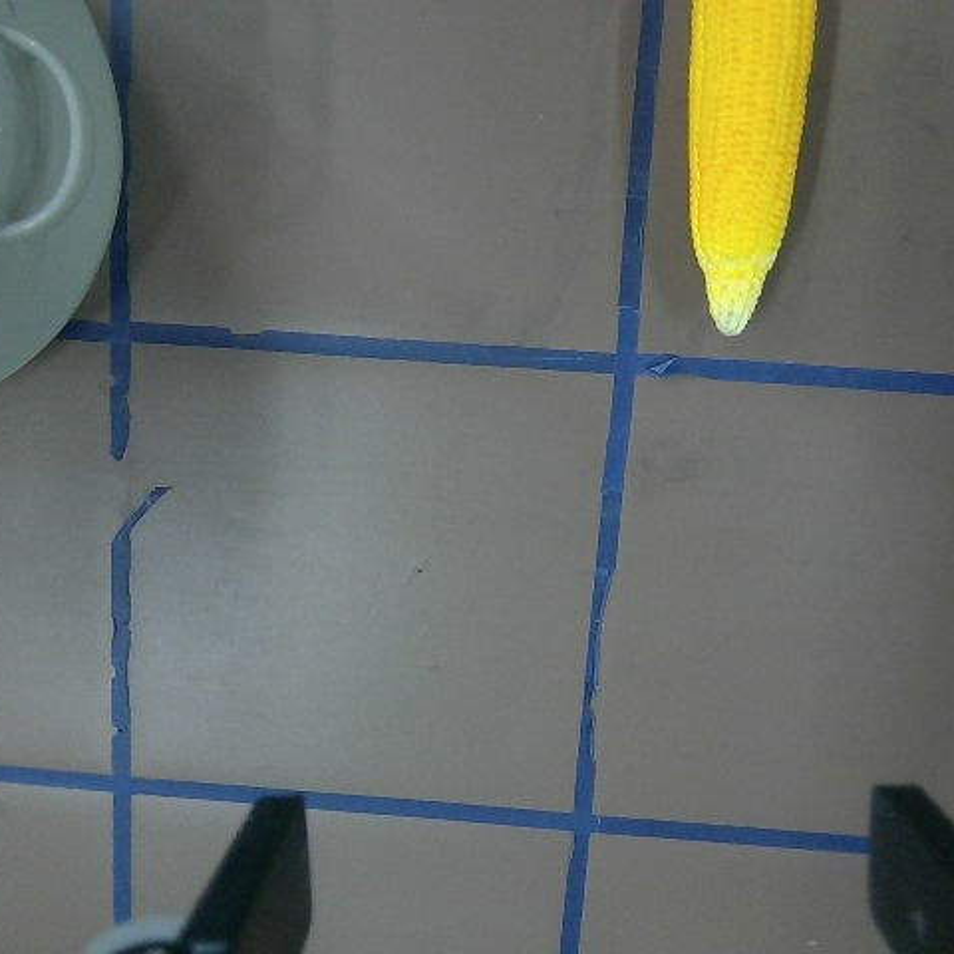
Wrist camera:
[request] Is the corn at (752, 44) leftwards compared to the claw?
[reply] No
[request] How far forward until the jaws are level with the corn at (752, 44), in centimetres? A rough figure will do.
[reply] Approx. 23 cm
